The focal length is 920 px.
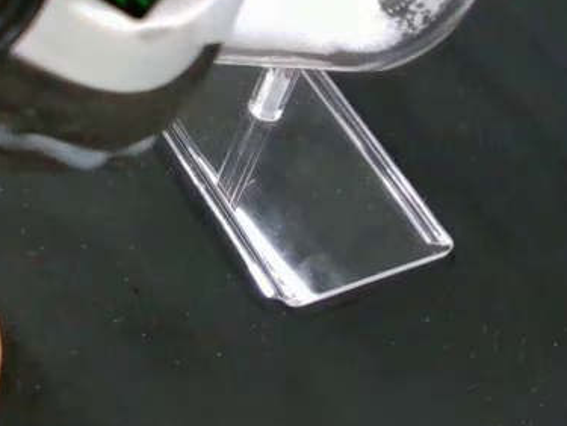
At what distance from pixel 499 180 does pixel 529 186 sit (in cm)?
1.8

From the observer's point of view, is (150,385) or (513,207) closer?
(150,385)

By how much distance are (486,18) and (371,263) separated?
228mm

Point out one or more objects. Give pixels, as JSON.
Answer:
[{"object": "weighing funnel", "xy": [380, 0]}]

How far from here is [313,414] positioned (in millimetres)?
338

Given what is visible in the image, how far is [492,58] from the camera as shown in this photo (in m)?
0.528

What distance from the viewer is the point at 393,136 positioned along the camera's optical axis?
0.455 metres

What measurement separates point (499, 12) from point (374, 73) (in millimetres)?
128

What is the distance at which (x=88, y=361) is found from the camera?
0.323 metres

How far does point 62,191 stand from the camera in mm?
367

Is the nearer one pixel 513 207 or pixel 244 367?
pixel 244 367

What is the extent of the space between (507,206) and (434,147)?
0.047 m

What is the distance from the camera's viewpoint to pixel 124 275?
35.1 centimetres

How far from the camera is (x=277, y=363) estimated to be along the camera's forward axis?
0.347m

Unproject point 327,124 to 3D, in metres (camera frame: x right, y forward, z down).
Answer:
(0.021, 0.439, -0.042)

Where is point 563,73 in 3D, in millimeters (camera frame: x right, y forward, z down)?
(167, 545, -84)

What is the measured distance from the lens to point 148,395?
0.323m

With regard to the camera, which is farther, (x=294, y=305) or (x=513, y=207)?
(x=513, y=207)
